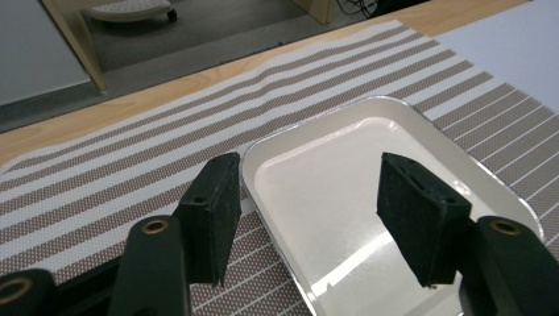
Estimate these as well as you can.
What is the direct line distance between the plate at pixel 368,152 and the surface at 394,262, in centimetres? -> 8.6 centimetres
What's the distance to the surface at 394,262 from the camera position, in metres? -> 0.171 metres
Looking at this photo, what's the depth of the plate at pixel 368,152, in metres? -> 0.223 metres
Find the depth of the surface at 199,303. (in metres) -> 0.158 metres
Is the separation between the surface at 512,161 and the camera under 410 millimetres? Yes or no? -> Yes
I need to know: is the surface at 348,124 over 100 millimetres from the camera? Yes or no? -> Yes
